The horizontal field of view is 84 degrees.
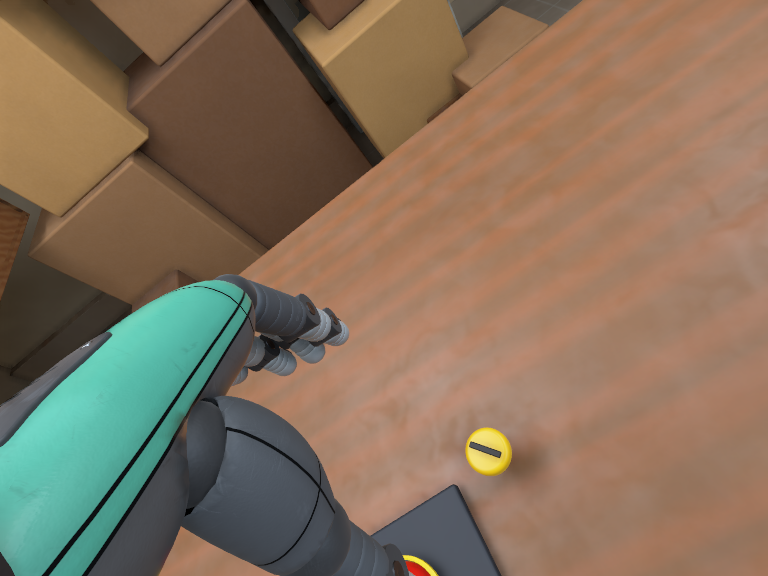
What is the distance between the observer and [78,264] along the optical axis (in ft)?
5.844

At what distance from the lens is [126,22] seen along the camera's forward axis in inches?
58.59

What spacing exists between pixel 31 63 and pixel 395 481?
170.5cm

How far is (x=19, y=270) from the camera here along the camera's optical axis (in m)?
2.484

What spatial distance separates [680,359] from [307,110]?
179.0cm

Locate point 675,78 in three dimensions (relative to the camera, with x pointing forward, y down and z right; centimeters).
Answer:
(45.9, -22.7, 31.6)

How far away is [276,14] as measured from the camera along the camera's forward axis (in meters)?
1.910

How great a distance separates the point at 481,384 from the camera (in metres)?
0.406

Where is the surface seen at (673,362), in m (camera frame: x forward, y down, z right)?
(0.336, 0.059, 0.230)

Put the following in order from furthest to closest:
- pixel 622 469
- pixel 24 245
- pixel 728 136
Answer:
pixel 24 245
pixel 728 136
pixel 622 469

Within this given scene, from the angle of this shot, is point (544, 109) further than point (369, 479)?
Yes

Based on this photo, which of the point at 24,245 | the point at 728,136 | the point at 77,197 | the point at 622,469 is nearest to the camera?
the point at 622,469

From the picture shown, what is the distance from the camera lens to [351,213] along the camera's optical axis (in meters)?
0.627

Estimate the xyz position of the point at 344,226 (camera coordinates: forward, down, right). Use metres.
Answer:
(0.621, -0.090, -0.058)

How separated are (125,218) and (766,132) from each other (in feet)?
6.368

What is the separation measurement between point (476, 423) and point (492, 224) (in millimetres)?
225

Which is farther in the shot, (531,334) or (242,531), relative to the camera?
(531,334)

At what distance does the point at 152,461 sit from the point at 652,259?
421 millimetres

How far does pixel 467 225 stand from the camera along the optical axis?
507 mm

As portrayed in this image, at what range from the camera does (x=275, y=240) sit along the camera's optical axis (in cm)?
221.4

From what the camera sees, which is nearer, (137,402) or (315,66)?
(137,402)

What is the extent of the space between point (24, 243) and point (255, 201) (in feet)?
4.834

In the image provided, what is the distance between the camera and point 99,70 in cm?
159.6
